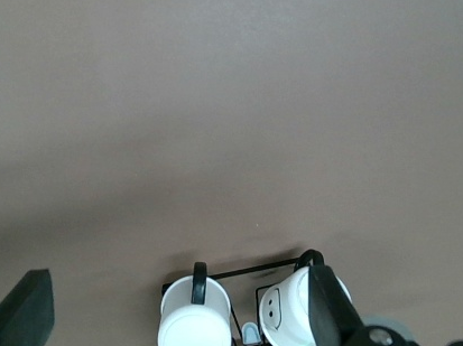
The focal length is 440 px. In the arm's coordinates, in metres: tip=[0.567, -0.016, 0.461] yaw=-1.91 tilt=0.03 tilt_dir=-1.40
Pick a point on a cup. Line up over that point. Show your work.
Cup: at (193, 334)
Spot straight below the gripper: (191, 126)
Gap right in the picture ≈ 0.000 m
Gap up in the picture ≈ -0.230 m
Picture right, in the arm's axes = (cos(yaw), sin(yaw)) = (cos(-1.91), sin(-1.91)) = (-0.333, -0.943)
Picture up, in the arm's axes = (-sin(yaw), cos(yaw)) = (0.943, -0.333)
Move = gap right × picture right + gap up × picture up = 0.000 × (-0.333, -0.943) + (-0.230) × (0.943, -0.333) = (-0.217, 0.077) m
Goal = tip + move = (0.567, -0.016) + (-0.217, 0.077) = (0.350, 0.061) m
Length of the move = √((-0.217)² + 0.077²) = 0.230 m
Lined up before moving (within 0.02 m)? 0.230 ≥ 0.02, so no
